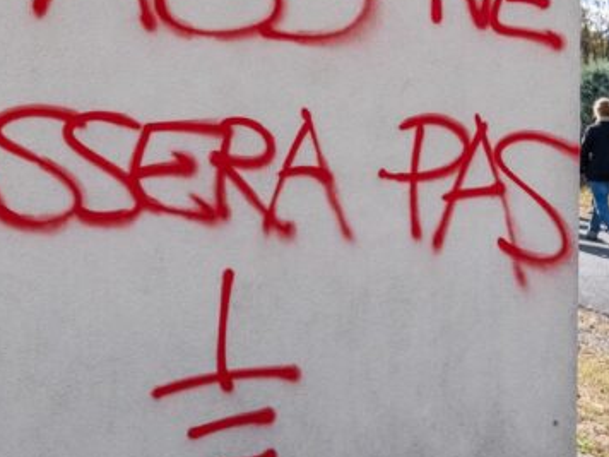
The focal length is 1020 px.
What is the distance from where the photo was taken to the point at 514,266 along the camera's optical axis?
3.35m

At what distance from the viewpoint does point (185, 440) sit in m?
3.11

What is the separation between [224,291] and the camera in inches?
122

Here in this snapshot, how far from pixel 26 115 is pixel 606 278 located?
26.9 feet

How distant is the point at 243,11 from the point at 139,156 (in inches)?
21.0

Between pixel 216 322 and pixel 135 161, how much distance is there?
54 cm

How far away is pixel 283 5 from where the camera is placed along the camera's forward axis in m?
3.06

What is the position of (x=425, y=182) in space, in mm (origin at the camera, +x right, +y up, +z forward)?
(384, 148, 3242)

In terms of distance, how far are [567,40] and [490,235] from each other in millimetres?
693

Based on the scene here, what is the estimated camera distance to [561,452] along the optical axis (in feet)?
11.2

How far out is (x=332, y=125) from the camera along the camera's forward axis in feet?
10.3

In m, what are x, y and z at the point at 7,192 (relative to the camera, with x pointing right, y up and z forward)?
(-0.83, 0.10, 2.91)

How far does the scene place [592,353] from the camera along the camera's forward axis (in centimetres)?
720

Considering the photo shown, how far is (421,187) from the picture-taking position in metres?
3.24

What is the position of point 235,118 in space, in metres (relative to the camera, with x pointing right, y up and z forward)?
(-0.21, 0.33, 3.05)

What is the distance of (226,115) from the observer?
3047 millimetres
